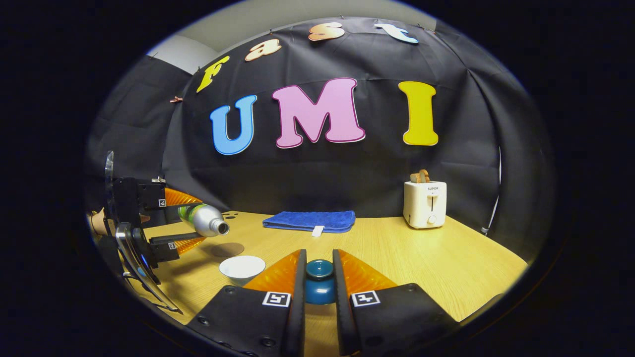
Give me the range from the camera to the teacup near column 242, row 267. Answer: about 20.2 cm
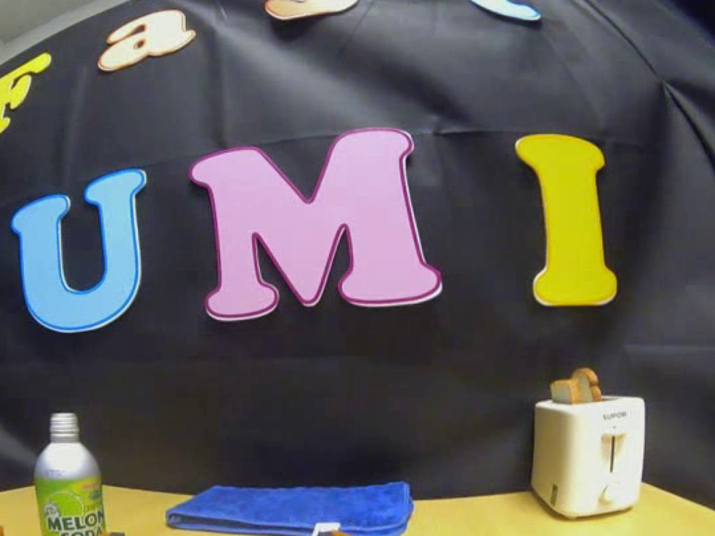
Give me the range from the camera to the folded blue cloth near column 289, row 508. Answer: about 51.4 cm
